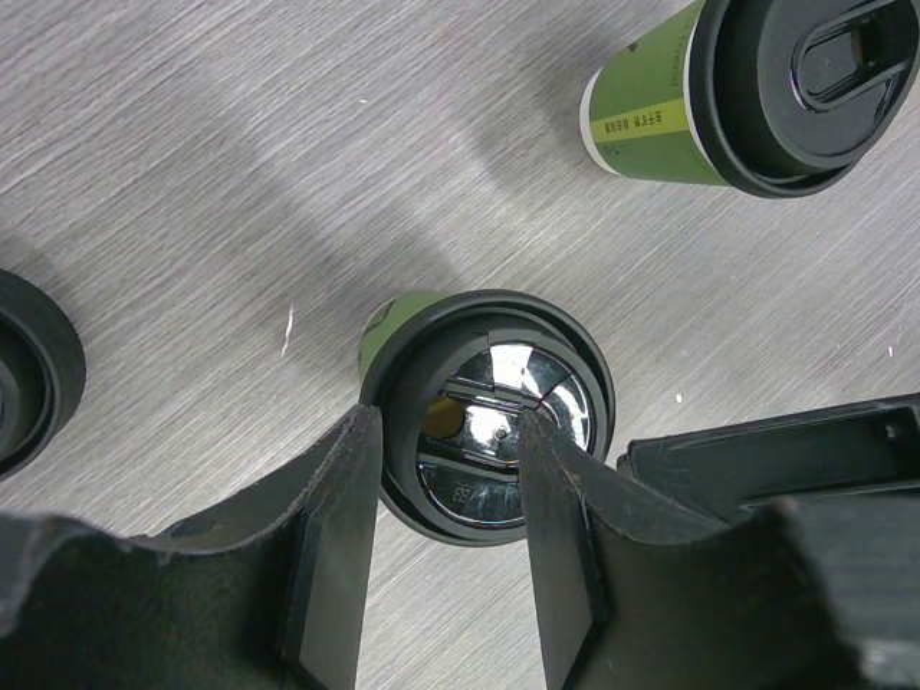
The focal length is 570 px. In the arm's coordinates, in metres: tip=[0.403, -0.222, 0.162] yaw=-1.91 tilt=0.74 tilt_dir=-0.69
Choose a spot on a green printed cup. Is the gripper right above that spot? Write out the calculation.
Green printed cup: pixel (762, 99)
Where the gripper would land: (432, 400)
Error right in the picture ~ 0.113 m
Error up in the picture ~ 0.092 m
Picture right, in the arm's axes = (cos(yaw), sin(yaw)) = (cos(-1.91), sin(-1.91)) = (-0.333, -0.943)
Picture up, in the arm's axes = (-sin(yaw), cos(yaw)) = (0.943, -0.333)
Move = error right * picture right + error up * picture up = 0.113 * (-0.333, -0.943) + 0.092 * (0.943, -0.333) = (0.049, -0.137) m
New position = tip + move = (0.403, -0.222) + (0.049, -0.137) = (0.452, -0.359) m
Length of the move = sqrt(0.049**2 + (-0.137)**2) = 0.145 m
Lined up (within 0.02 m)? 0.145 >= 0.02, so no
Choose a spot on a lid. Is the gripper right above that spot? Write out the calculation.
Lid: pixel (812, 78)
Where the gripper would land: (432, 400)
Error right in the picture ~ 0.137 m
Error up in the picture ~ 0.101 m
Picture right, in the arm's axes = (cos(yaw), sin(yaw)) = (cos(-1.91), sin(-1.91)) = (-0.333, -0.943)
Picture up, in the arm's axes = (-sin(yaw), cos(yaw)) = (0.943, -0.333)
Move = error right * picture right + error up * picture up = 0.137 * (-0.333, -0.943) + 0.101 * (0.943, -0.333) = (0.050, -0.163) m
New position = tip + move = (0.403, -0.222) + (0.050, -0.163) = (0.453, -0.385) m
Length of the move = sqrt(0.050**2 + (-0.163)**2) = 0.170 m
Lined up (within 0.02 m)? 0.170 >= 0.02, so no
